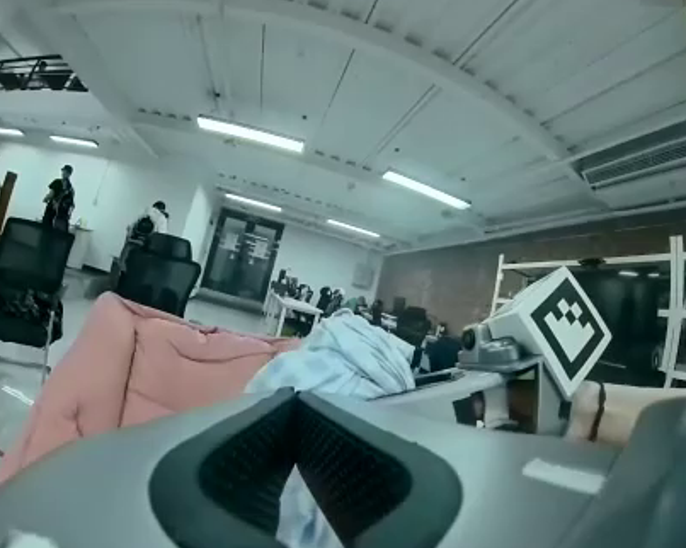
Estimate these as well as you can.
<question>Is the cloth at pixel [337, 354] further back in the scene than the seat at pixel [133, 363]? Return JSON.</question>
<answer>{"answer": false}</answer>
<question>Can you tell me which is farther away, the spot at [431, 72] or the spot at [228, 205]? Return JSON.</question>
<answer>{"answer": "spot at [228, 205]"}</answer>
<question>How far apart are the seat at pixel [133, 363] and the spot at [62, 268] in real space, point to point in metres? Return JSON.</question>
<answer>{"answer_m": 1.36}</answer>
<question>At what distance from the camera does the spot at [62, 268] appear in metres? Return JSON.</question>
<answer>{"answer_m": 1.04}</answer>
